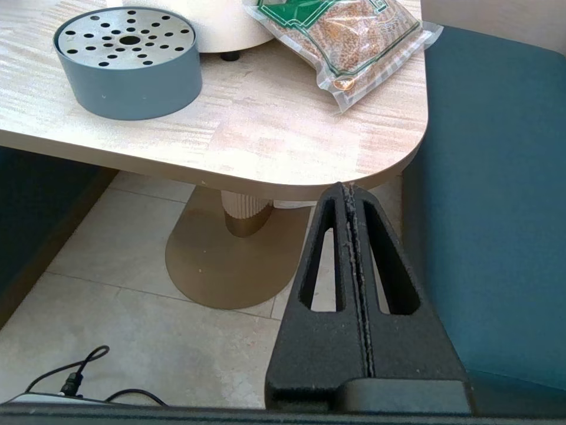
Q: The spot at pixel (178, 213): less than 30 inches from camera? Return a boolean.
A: False
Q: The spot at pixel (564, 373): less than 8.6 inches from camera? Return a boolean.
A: False
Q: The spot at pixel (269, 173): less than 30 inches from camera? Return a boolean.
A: True
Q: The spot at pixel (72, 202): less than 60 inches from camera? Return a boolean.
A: True
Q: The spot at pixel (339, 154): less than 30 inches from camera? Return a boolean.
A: True
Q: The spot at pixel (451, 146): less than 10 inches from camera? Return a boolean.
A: False
